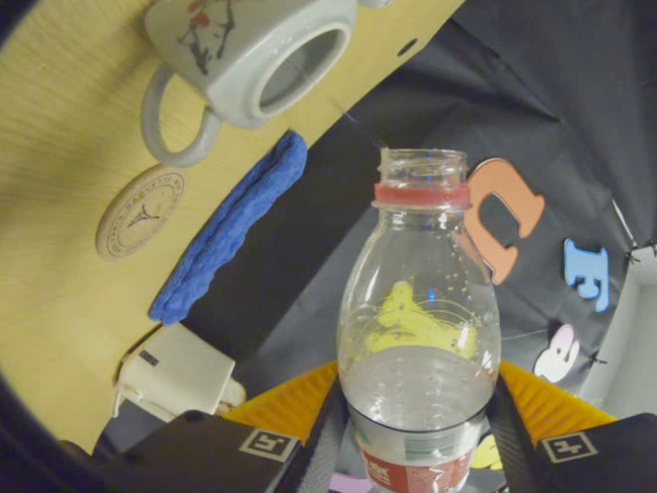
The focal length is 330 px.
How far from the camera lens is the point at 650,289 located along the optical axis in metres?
1.569

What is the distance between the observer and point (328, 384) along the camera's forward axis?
0.405 feet

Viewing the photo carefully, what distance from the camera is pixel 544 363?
2.711 feet

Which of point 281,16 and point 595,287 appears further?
point 595,287

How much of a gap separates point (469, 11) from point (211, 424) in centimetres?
114.0

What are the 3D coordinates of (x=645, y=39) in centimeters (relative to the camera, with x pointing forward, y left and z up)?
(34.8, -84.7, 69.7)

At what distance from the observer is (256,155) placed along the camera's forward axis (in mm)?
386

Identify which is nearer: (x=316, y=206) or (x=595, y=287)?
(x=316, y=206)

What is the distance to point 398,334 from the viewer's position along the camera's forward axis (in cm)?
10.0

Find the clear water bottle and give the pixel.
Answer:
[420, 295]

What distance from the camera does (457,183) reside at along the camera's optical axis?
96mm

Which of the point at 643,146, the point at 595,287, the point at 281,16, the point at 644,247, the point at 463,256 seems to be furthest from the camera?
the point at 644,247

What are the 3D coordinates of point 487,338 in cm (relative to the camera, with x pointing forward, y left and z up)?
(9.7, -5.3, -3.8)

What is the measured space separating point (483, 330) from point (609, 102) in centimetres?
111.9

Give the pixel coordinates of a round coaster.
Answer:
[141, 211]

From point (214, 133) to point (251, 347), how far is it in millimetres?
607

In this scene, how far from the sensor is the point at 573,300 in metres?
0.890

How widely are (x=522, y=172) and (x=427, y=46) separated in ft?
1.804

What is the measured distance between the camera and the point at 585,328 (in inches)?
35.63
